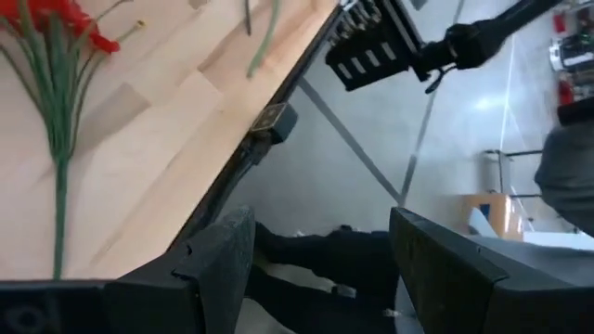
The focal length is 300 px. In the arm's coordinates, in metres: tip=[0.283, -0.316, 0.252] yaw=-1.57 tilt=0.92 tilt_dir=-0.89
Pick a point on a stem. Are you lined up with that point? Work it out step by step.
Stem: pixel (62, 160)
Where the gripper would land, going straight down: (124, 223)
Error right in the picture ≈ -0.052 m
Error up in the picture ≈ 0.052 m
Picture right, in the arm's axes = (cos(yaw), sin(yaw)) = (cos(-1.57), sin(-1.57)) = (0.001, -1.000)
Picture up, in the arm's axes = (-sin(yaw), cos(yaw)) = (1.000, 0.001)
Move = error right * picture right + error up * picture up = -0.052 * (0.001, -1.000) + 0.052 * (1.000, 0.001) = (0.052, 0.052) m
Target = tip + move = (0.283, -0.316) + (0.052, 0.052) = (0.335, -0.264) m
Length of the move = sqrt(0.052^2 + 0.052^2) = 0.074 m
Lined up (within 0.02 m)? 0.074 >= 0.02, so no
